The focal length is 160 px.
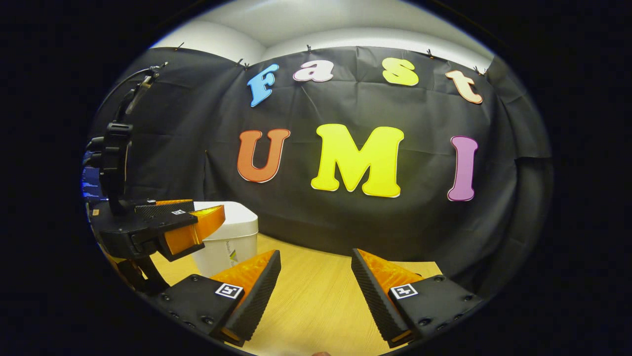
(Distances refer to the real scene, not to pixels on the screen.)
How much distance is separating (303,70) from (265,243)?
43.76 inches

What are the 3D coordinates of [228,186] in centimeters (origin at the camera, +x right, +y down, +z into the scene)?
(-52.2, 2.4, 81.1)

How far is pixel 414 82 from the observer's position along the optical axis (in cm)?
49.9

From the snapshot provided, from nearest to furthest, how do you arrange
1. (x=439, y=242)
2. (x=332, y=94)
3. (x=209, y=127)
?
(x=439, y=242) < (x=332, y=94) < (x=209, y=127)

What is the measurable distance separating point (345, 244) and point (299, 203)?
29.3cm

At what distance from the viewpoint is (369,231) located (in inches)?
23.54

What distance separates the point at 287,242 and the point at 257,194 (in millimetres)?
320

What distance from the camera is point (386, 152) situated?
0.551 m

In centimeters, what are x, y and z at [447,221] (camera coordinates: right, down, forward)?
(53.7, 18.0, 47.4)

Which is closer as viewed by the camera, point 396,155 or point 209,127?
point 396,155

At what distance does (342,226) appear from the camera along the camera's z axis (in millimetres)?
635

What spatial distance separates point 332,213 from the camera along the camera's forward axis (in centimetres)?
64.3

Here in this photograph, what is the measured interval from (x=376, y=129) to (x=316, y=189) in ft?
1.230

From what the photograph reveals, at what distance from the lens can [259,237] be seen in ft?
2.588

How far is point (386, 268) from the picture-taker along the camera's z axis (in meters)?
0.098

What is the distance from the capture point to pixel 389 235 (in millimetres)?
571

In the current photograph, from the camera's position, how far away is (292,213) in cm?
70.0

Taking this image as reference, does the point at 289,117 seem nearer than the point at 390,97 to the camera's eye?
No

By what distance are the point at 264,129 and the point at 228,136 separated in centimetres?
29.3

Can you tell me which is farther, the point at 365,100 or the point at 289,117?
the point at 289,117

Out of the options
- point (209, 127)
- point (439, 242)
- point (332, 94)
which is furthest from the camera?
point (209, 127)

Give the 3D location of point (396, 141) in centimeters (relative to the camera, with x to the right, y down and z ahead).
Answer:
(30.4, -18.4, 53.7)

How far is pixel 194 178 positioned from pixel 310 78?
98.2cm
